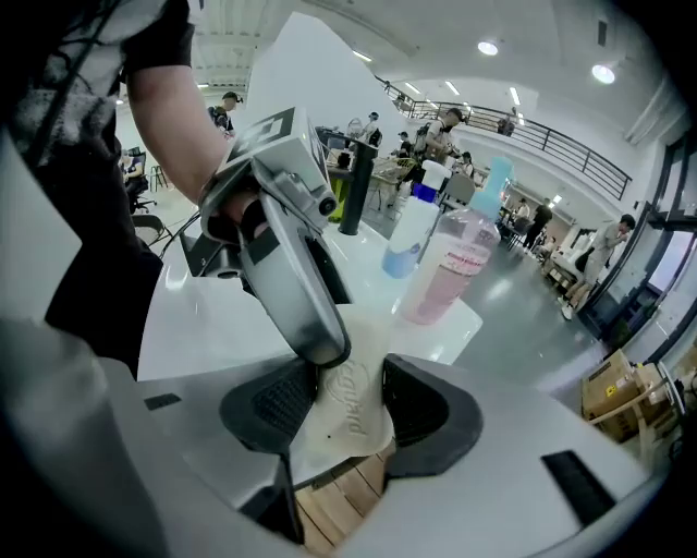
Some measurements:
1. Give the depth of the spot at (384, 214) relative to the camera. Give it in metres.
2.05 m
